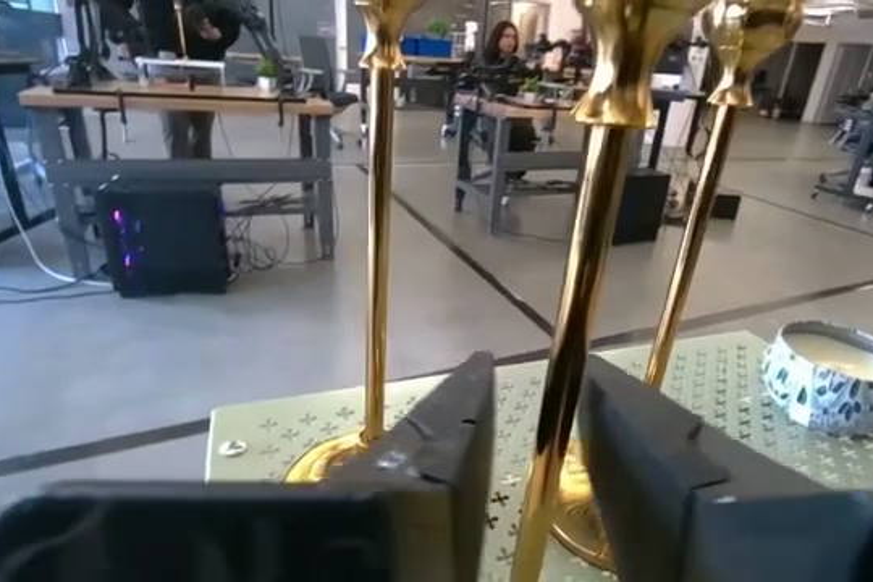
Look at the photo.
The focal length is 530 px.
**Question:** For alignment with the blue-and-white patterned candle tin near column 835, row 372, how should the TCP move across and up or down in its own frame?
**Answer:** Right by 151 mm, then down by 61 mm

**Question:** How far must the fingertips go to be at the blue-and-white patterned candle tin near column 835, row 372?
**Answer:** Approx. 202 mm

